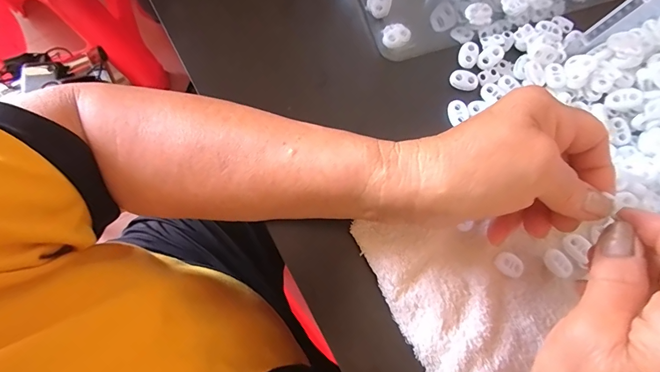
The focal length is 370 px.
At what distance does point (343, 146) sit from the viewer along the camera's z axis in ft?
0.678

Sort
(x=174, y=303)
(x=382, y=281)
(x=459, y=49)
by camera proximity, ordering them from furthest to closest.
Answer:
(x=459, y=49) > (x=382, y=281) > (x=174, y=303)

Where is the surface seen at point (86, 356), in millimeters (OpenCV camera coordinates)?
(-109, 77, 167)

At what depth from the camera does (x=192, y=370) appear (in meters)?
0.212

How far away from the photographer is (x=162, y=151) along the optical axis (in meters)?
0.226

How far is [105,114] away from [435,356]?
0.865ft

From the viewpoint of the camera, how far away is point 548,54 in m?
0.297

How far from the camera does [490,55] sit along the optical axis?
303mm

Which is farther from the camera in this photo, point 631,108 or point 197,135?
point 631,108

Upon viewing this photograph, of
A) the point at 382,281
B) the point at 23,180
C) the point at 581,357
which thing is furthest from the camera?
the point at 382,281

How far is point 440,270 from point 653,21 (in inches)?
9.67

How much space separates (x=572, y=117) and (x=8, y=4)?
4.733 feet

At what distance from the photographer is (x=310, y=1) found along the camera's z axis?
327 mm

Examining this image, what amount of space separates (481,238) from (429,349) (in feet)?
0.279

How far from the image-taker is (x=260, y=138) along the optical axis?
219 mm

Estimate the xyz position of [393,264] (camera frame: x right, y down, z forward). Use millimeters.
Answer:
(44, 53, 254)

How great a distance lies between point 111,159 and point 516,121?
9.21 inches

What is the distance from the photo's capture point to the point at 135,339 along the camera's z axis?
19.0cm

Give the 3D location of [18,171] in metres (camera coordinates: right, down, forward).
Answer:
(-0.160, -0.007, 0.190)

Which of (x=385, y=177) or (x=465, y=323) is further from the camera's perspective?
(x=465, y=323)

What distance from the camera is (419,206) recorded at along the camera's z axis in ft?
0.637

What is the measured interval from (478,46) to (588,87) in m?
0.088

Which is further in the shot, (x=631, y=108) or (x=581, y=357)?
(x=631, y=108)
